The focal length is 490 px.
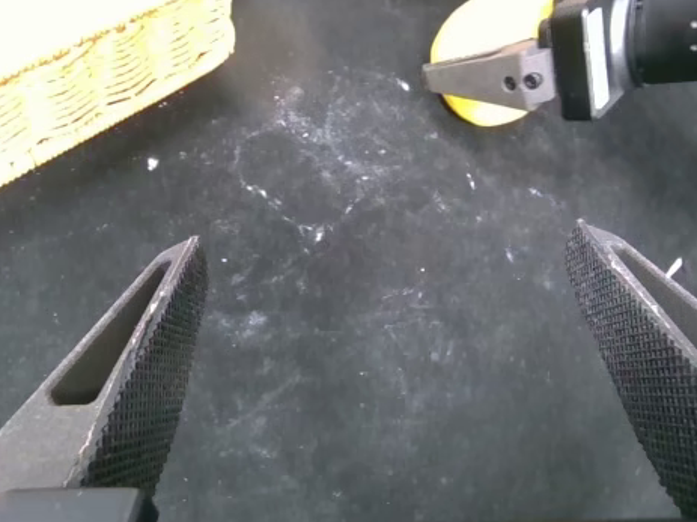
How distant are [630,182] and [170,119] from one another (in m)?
0.291

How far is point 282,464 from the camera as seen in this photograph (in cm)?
21.7

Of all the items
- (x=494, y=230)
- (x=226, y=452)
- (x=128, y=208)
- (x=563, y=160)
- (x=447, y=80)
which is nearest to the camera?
(x=226, y=452)

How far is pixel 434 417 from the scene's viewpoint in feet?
0.794

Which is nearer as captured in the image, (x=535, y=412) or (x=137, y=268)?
(x=137, y=268)

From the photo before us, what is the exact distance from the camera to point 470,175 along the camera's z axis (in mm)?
293

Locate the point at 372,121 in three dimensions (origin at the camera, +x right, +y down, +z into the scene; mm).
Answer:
(14, -83, 288)

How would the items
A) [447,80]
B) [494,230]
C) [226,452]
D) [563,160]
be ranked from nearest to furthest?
1. [226,452]
2. [447,80]
3. [494,230]
4. [563,160]

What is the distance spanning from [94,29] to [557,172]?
10.47 inches

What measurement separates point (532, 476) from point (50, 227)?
0.863 ft

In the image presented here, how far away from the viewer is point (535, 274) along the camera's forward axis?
282 mm

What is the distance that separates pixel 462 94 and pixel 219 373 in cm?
18.6

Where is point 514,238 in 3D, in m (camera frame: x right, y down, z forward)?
(0.097, -0.013, 0.286)

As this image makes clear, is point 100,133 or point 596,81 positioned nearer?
point 596,81

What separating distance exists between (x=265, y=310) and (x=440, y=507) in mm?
125

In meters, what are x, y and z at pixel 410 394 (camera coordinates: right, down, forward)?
(0.031, 0.067, 0.242)

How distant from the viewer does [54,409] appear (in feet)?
0.235

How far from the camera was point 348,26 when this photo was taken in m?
0.307

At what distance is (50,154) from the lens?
231mm

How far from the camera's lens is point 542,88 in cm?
22.3

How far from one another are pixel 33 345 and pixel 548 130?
12.44 inches

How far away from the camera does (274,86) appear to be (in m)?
0.279

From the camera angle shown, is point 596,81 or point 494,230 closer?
point 596,81
